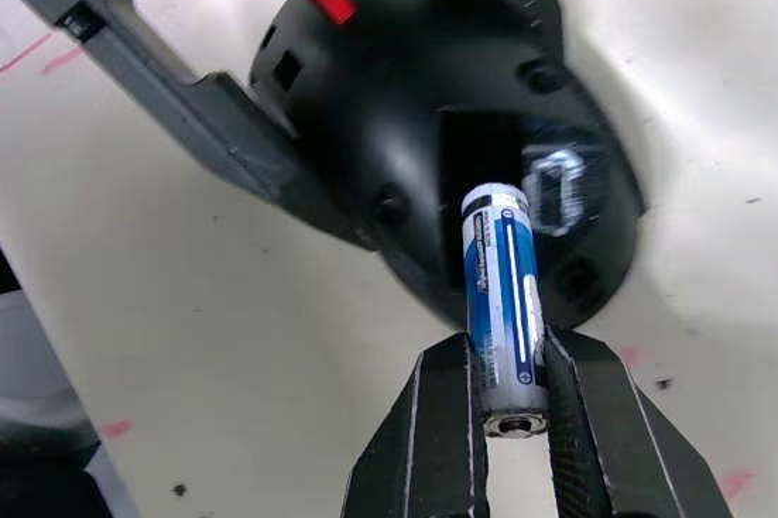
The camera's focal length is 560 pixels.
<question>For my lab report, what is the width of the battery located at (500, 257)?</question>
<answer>0.5 inches.</answer>
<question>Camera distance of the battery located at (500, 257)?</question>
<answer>3.9 inches.</answer>
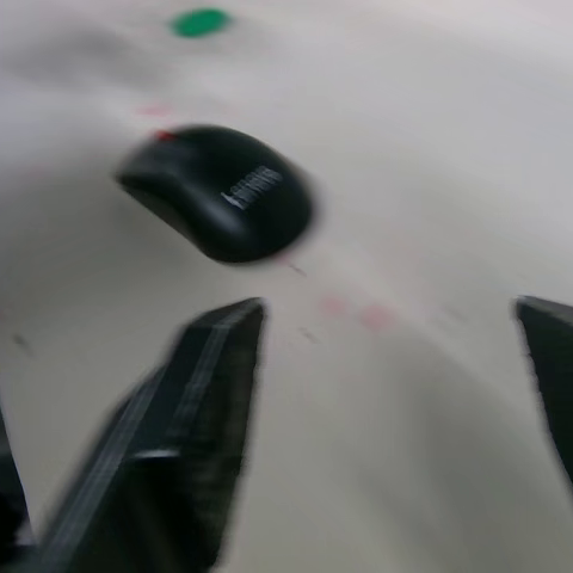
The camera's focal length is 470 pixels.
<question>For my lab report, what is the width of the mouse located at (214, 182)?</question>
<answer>2.4 inches.</answer>
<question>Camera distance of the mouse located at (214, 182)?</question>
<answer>8.4 inches.</answer>
